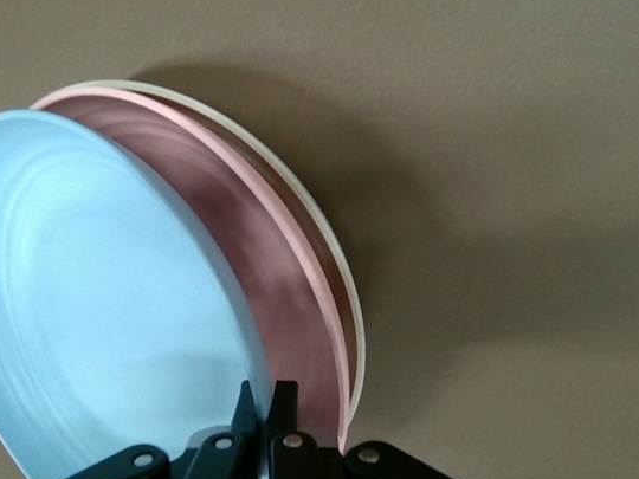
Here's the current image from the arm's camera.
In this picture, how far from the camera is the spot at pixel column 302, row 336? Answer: The depth is 0.189 meters.
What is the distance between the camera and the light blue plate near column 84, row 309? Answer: Its depth is about 0.224 meters.
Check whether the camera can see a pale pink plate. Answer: yes
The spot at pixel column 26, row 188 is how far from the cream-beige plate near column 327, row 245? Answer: That's roughly 0.142 meters.
